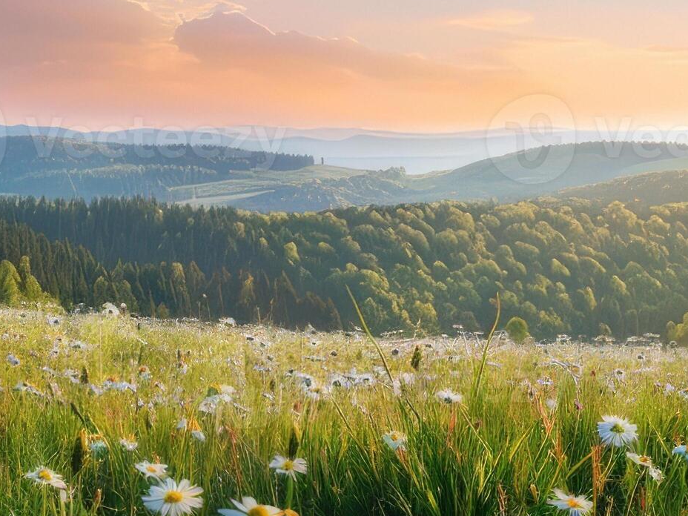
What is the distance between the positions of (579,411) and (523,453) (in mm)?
1331

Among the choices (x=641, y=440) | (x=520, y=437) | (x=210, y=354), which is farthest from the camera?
(x=210, y=354)

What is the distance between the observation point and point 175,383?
22.4 ft

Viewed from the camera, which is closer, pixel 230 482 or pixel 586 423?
pixel 230 482

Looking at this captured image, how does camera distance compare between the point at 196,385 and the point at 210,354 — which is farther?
the point at 210,354

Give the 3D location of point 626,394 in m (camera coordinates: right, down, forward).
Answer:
(1.97, 0.94, 6.85)

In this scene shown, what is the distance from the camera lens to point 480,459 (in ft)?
10.7

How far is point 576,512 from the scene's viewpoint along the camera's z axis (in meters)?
2.99

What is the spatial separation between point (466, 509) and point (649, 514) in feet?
2.17

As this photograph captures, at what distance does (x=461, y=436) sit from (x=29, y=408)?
2.53 meters

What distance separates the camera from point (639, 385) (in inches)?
303

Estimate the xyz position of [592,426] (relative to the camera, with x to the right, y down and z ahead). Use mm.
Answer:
(1138, 764, 4478)

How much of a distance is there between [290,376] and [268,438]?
2885mm

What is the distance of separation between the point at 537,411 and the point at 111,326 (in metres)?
9.32

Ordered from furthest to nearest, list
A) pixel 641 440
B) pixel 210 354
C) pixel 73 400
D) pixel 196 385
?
pixel 210 354 > pixel 196 385 > pixel 73 400 > pixel 641 440

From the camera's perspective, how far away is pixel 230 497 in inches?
140

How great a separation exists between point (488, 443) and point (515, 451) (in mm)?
330

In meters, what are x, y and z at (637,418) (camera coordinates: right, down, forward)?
(1.47, 0.80, 4.89)

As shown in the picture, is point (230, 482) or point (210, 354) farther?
point (210, 354)

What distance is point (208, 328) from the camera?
52.9 ft

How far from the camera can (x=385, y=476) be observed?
11.5 ft

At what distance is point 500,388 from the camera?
19.4 ft

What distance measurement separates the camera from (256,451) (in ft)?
13.5
